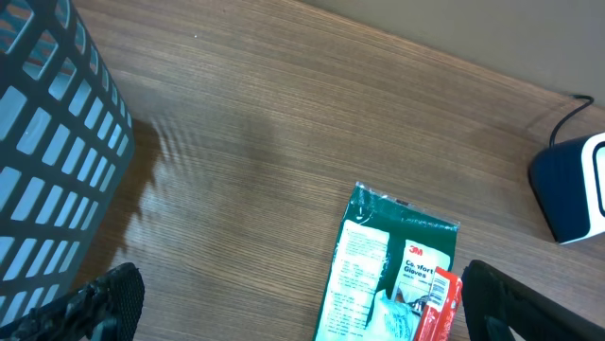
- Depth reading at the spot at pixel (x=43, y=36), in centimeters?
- ~17.3 centimetres
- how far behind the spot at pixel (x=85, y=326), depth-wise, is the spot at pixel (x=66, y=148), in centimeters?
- ~13.9 centimetres
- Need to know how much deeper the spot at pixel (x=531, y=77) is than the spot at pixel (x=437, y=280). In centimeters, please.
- ~11.6 centimetres
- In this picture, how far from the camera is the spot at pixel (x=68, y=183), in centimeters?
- ~22.3 centimetres
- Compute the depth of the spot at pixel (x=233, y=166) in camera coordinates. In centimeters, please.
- ~35.4 centimetres
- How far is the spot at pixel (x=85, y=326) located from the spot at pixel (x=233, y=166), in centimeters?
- ~29.0 centimetres
